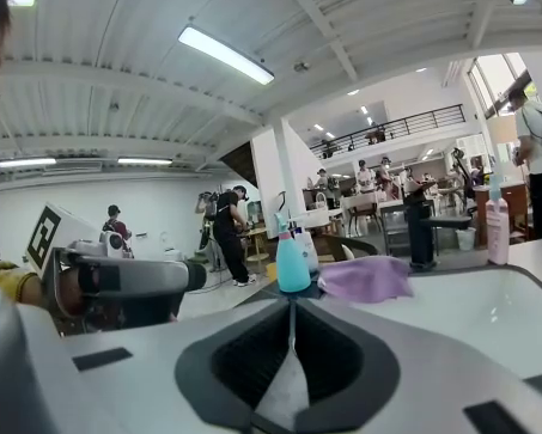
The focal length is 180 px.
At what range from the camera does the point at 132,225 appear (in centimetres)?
415.2

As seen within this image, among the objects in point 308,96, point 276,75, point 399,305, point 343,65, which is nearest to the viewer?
point 399,305

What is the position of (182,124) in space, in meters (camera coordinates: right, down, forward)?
(-1.733, -1.742, 3.099)

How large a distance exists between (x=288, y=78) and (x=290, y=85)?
6.97 inches

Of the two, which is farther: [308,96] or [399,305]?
[308,96]

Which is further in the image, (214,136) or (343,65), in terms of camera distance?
(214,136)

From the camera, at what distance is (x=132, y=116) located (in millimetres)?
2377

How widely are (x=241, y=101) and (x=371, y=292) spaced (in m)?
3.292

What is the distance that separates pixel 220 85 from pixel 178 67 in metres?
0.672

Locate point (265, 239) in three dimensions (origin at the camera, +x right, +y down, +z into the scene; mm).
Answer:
(-137, 509, 4031)

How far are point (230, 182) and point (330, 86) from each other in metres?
4.328

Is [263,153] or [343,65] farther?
[263,153]

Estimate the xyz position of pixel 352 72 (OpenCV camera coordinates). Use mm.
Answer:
(1105, -2050, 1956)

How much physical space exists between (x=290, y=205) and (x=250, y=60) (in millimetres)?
2261

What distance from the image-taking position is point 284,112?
9.694 feet

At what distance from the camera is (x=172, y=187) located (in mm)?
4899

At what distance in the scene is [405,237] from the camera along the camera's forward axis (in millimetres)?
2124

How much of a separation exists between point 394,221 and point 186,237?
521.2 centimetres

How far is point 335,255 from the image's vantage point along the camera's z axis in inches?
64.66

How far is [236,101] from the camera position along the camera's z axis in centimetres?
271.6

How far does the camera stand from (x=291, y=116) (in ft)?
10.025

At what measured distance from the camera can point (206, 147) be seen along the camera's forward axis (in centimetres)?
429.5

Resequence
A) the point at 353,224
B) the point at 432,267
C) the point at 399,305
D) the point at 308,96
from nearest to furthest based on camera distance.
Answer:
the point at 399,305 < the point at 432,267 < the point at 308,96 < the point at 353,224
